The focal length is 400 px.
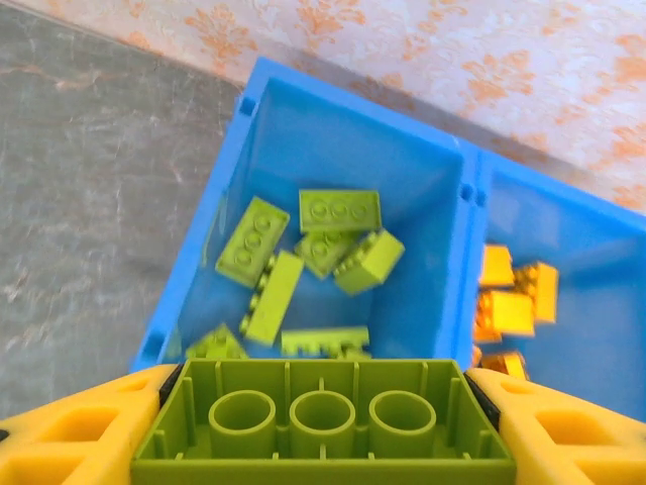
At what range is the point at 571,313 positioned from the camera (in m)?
0.318

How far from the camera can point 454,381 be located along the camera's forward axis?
85mm

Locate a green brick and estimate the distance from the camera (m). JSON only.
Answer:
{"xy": [323, 404], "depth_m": 0.080}

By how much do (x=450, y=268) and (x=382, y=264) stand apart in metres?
0.052

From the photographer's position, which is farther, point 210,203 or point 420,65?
point 420,65

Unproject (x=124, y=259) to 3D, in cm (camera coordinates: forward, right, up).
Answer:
(28.8, -14.1, -1.1)

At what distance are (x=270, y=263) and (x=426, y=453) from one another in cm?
22.4

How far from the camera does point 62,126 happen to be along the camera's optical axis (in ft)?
0.992

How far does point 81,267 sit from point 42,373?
0.072 meters

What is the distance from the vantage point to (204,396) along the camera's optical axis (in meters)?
0.085

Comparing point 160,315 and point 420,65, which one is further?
point 420,65

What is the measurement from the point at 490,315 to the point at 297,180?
7.55 inches

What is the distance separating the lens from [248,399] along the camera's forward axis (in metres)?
0.079

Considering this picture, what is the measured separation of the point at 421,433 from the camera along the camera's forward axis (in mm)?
71

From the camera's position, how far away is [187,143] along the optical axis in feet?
1.066

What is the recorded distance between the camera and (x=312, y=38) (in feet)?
1.014

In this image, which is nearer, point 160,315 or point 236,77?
point 160,315

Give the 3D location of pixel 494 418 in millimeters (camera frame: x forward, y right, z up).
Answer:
(73, 33, -32)
